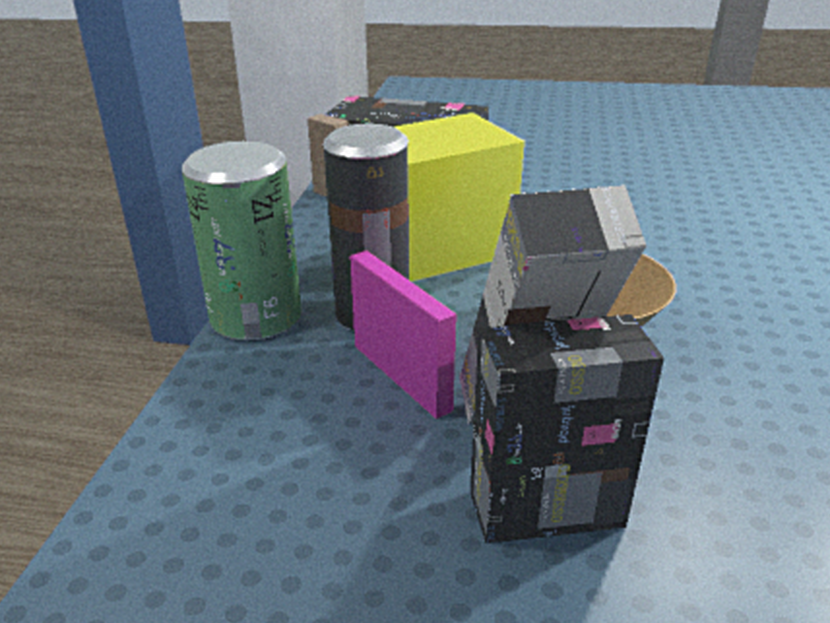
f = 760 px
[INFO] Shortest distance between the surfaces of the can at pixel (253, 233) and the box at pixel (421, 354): 5 centimeters
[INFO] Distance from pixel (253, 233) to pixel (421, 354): 13 centimeters
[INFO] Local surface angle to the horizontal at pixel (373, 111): 1 deg
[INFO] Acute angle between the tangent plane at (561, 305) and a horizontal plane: 63 deg
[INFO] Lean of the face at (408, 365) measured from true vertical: 0 deg
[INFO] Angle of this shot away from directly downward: 58 deg
